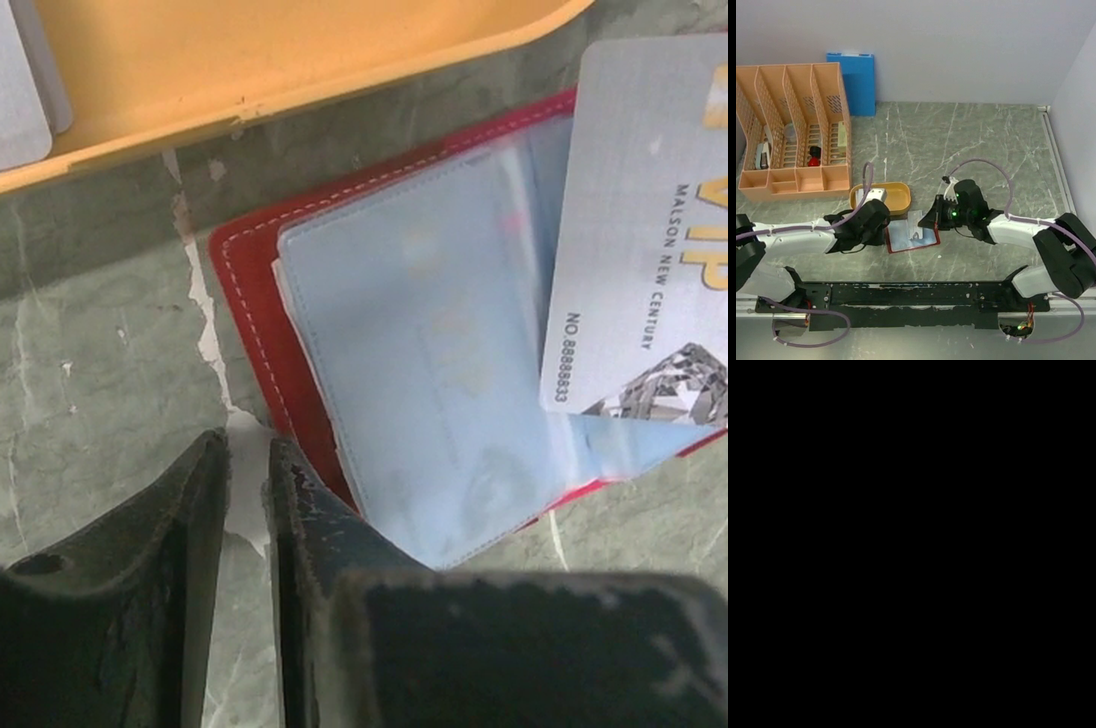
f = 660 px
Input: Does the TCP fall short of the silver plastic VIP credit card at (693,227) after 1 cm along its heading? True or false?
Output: True.
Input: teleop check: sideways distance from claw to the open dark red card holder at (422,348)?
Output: 4.0 cm right.
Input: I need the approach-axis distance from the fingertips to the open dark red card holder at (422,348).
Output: 1.7 cm.
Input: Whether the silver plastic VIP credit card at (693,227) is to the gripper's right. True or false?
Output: True.
